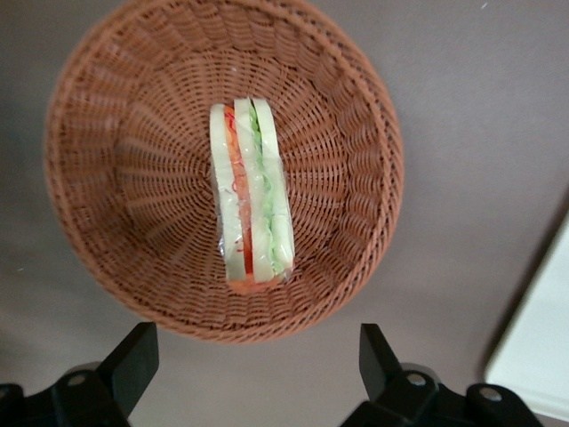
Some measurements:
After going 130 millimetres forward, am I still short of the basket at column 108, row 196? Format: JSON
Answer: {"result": true}
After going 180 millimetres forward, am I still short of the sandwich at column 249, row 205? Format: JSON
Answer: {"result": false}
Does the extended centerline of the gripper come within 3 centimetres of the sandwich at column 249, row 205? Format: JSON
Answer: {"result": false}
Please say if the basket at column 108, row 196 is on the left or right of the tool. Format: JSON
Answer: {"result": "left"}
